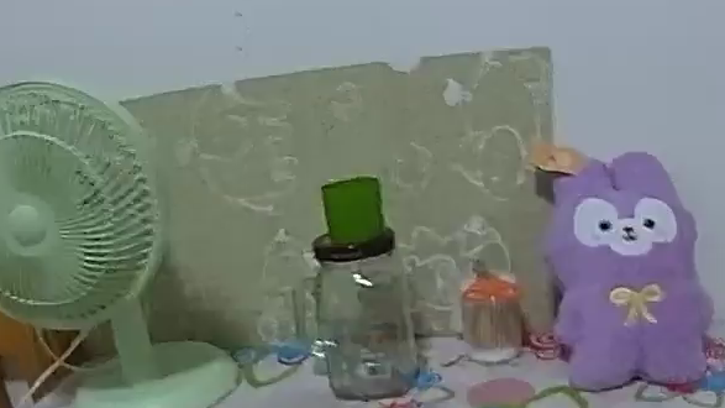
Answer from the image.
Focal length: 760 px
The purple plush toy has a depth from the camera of 645 mm.
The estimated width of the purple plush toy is 122 mm.
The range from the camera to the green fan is 536 mm.
